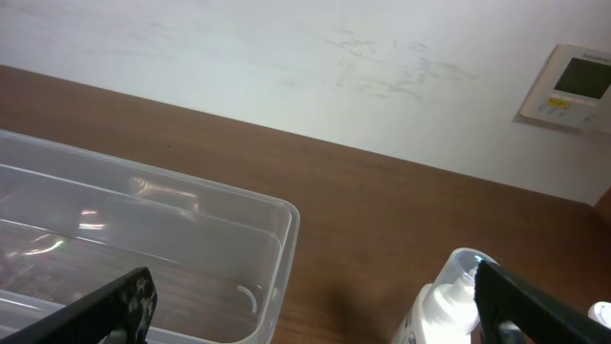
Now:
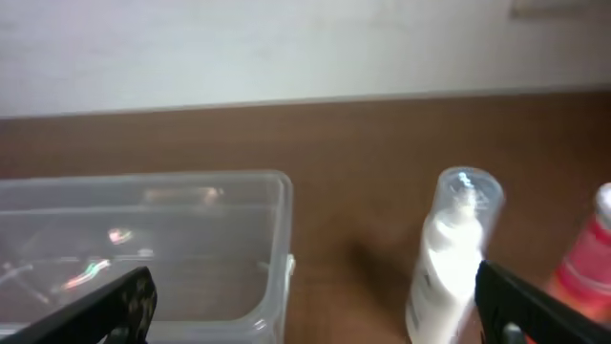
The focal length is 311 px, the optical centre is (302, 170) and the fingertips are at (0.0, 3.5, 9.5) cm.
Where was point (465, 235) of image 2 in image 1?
[462, 314]
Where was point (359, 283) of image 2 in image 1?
[335, 333]
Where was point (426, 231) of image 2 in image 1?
[421, 300]
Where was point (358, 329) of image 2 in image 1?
out of view
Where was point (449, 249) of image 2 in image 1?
[444, 324]
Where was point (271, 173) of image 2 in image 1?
[281, 202]
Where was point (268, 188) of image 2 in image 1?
[274, 216]
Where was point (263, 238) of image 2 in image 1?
[253, 264]
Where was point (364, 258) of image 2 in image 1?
[343, 308]
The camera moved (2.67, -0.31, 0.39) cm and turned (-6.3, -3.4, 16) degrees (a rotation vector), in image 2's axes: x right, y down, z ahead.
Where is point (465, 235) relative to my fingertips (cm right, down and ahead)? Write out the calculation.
Match in image 1: (462, 314)
Lens distortion: small
With the camera's turn undone = (462, 314) rotated by (6.3, 3.4, -16) degrees = (509, 228)
Shift in x = 509 − 465 = 44 px
Pixels from centre = 509 − 302 = 207 px
Depth = (focal length × move right − pixels from centre × move ahead) ÷ shift = (311 × 2.67 − 207 × 0.39) ÷ 44 = (830.37 − 80.73) ÷ 44 = 749.64 ÷ 44 = 17.0 cm
Right of the camera = (x − centre x) × depth ÷ focal length = (465 − 302) × 17.0 ÷ 311 = 8.9 cm
Down from the camera = (y − centre y) × depth ÷ focal length = (235 − 170) × 17.0 ÷ 311 = 3.6 cm
Offset = (right, down, depth) − fingertips = (8.9, 3.6, 17.0) − (0.0, 3.5, 9.5) = (8.9, 0.1, 7.5) cm
Is that point where the fingertips would close? no
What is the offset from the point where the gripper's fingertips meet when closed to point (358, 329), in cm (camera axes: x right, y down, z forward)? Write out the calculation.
Match in image 1: out of view, so can't triangulate
Estimated depth ≈ 24.5 cm
Right of the camera = (x − centre x) × depth ÷ focal length = (358 − 302) × 24.5 ÷ 311 = 4.4 cm
Down from the camera = (y − centre y) × depth ÷ focal length = (329 − 170) × 24.5 ÷ 311 = 12.5 cm
Offset = (right, down, depth) − fingertips = (4.4, 12.5, 24.5) − (0.0, 3.5, 9.5) = (4.4, 9.0, 15.0) cm
Is that point where the fingertips would close? no
